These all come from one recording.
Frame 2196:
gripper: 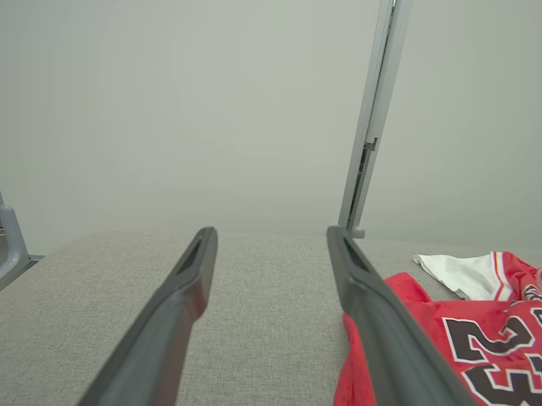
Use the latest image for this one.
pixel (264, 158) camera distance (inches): 28.7
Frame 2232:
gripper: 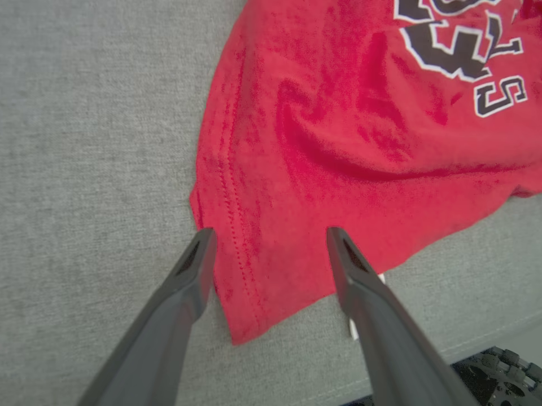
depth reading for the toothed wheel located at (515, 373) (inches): 15.3
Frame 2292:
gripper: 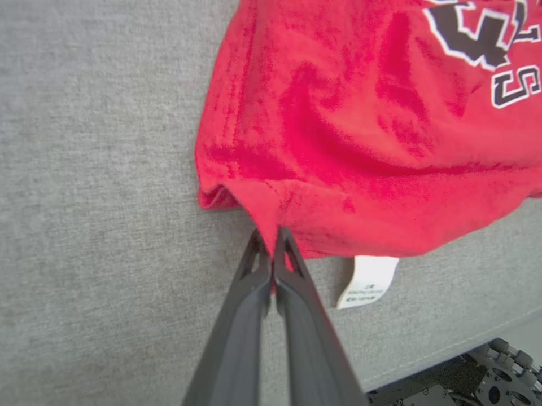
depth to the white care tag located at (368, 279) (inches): 5.5
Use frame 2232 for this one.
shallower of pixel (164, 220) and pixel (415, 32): pixel (164, 220)
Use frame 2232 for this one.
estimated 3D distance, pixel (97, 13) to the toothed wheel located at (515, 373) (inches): 24.5
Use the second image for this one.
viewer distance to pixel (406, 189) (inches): 6.2
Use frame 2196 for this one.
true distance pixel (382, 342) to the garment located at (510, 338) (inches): 10.3
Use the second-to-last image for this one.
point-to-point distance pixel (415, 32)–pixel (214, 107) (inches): 4.7
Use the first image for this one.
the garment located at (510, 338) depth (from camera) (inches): 9.0
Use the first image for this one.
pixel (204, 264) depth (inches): 3.4
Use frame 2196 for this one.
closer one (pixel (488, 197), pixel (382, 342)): pixel (382, 342)
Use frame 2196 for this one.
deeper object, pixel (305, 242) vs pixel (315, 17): pixel (315, 17)
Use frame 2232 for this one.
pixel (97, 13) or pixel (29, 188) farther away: pixel (97, 13)
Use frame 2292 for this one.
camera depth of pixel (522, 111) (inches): 7.1
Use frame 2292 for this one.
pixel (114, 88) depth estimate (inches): 4.4
